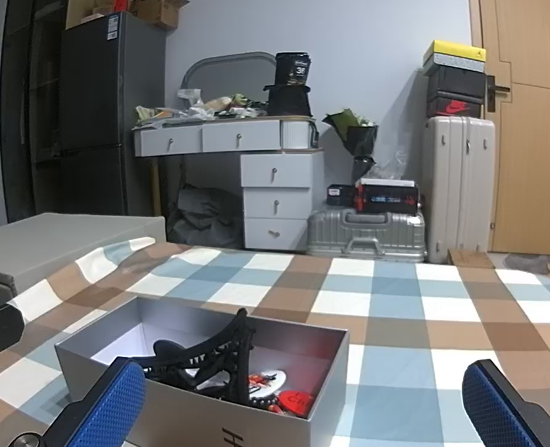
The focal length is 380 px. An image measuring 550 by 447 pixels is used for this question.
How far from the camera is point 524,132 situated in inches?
70.64

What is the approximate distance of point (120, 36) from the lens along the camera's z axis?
1792 millimetres

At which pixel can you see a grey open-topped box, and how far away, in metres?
(234, 433), 0.173 metres

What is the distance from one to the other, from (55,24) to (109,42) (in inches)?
26.86

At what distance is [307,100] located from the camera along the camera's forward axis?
69.33 inches

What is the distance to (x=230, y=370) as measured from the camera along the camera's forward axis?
0.751 ft

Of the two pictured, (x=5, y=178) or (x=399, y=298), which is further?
(x=5, y=178)

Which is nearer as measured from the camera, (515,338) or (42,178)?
(515,338)

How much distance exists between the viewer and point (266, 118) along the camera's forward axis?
1715 millimetres

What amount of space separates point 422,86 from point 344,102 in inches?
17.89

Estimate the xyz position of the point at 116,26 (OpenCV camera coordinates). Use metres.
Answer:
(-0.888, -1.093, 1.773)

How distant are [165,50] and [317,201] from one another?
4.813 feet

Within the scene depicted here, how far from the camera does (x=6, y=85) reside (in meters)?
2.183

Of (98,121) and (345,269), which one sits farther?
(98,121)

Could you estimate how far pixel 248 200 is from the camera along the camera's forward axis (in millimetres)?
1832

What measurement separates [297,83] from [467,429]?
5.580 feet

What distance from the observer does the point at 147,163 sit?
2106 millimetres

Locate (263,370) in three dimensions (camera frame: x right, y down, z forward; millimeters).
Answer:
(-10, 110, 270)
